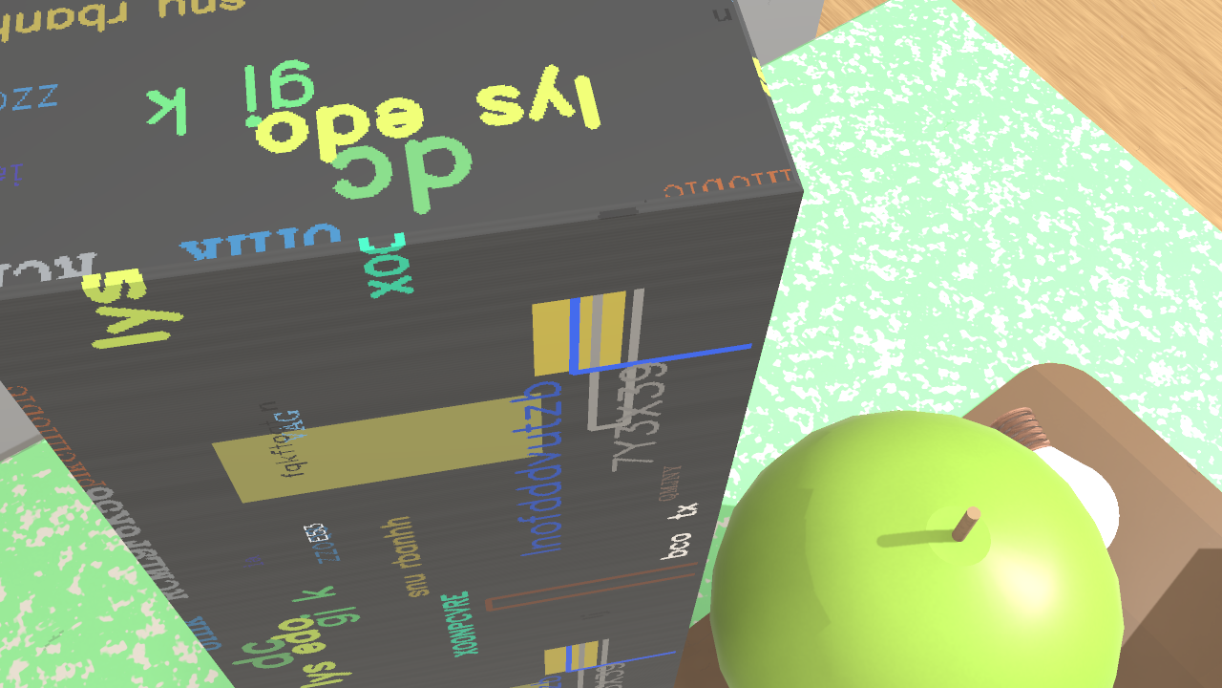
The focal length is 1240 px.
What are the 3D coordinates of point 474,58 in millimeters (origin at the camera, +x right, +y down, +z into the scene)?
(-13, -27, 120)

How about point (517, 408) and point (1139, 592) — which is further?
point (1139, 592)

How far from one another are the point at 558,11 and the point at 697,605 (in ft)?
0.671

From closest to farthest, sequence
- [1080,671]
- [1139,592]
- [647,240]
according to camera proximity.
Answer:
[647,240]
[1080,671]
[1139,592]

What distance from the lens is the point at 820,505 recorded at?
239 millimetres

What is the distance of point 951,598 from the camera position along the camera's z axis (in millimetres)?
225

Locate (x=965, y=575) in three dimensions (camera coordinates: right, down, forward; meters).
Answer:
(0.064, 0.042, 0.226)

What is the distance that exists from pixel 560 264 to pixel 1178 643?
24.6 centimetres

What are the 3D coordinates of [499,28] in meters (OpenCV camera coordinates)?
(-0.011, -0.031, 0.122)

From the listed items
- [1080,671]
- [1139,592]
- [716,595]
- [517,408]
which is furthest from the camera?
[1139,592]

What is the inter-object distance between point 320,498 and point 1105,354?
0.859ft

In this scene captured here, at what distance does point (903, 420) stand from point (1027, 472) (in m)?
0.026

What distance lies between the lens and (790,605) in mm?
234

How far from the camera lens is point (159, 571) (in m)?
0.155

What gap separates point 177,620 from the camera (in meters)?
0.296

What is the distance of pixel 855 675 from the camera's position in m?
0.226

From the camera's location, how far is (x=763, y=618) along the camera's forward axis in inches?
9.39

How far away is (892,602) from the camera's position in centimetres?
22.5

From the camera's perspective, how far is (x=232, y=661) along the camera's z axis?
0.186 m

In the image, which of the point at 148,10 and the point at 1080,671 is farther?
the point at 1080,671

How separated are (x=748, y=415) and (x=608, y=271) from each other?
0.711 feet
